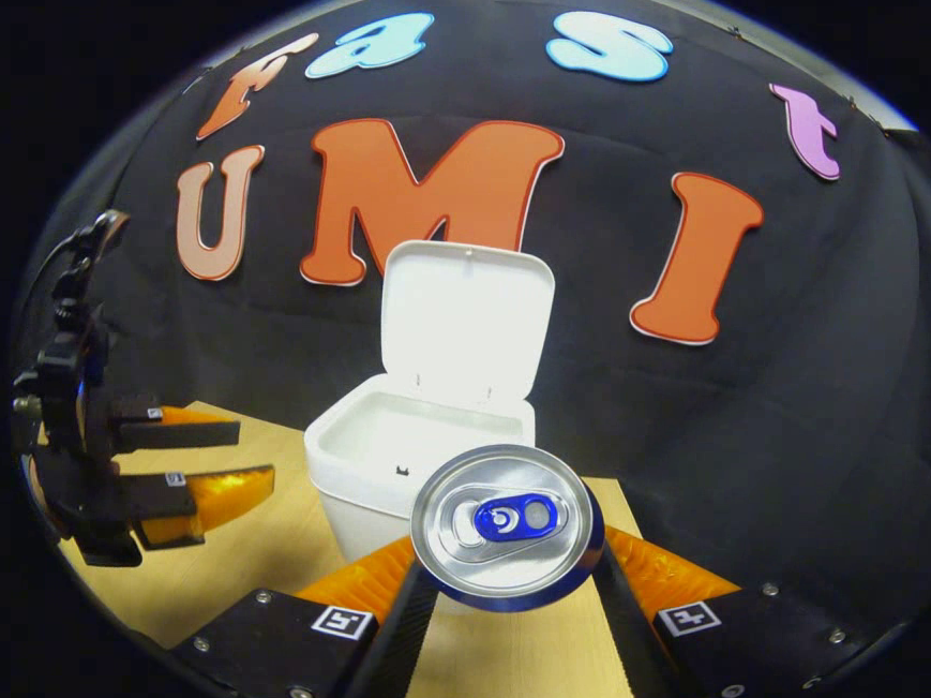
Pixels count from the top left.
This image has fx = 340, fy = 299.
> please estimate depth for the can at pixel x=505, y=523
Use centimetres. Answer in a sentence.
The distance from the camera to the can at pixel x=505, y=523 is 10.2 centimetres.
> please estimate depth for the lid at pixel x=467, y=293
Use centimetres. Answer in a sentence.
The distance from the camera to the lid at pixel x=467, y=293 is 36.8 centimetres.
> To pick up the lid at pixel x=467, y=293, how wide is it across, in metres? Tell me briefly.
The width of the lid at pixel x=467, y=293 is 0.197 metres.
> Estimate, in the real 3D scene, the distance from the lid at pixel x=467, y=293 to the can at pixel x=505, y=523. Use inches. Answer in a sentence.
The straight-line distance between the lid at pixel x=467, y=293 and the can at pixel x=505, y=523 is 12.5 inches.
